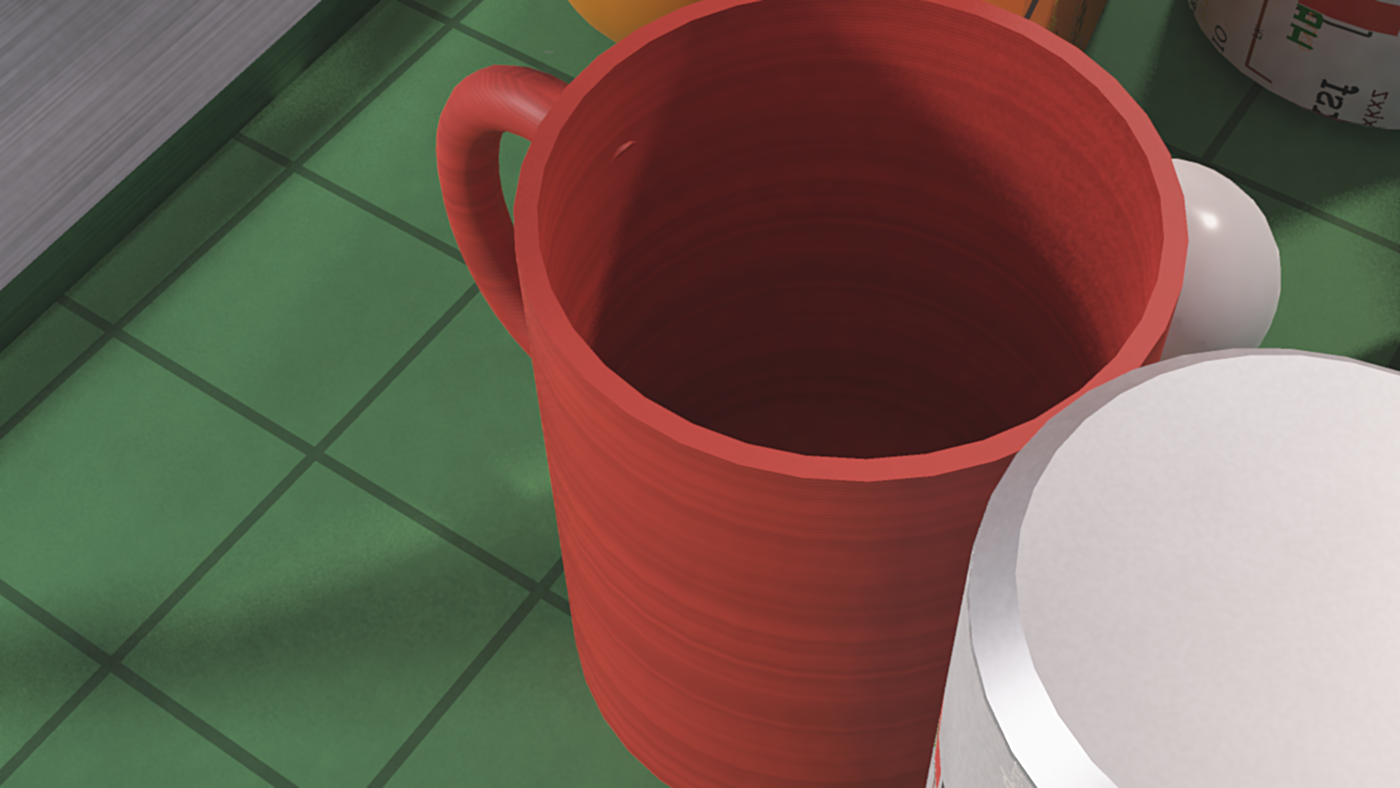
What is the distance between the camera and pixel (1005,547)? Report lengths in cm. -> 17.5 centimetres.
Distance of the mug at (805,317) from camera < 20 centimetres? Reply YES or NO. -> NO.
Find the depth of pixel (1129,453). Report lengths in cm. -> 17.9 centimetres.
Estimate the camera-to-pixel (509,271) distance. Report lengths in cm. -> 30.3 centimetres.
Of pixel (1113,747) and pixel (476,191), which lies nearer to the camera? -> Pixel (1113,747).
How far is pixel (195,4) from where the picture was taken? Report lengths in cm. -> 38.4 centimetres.
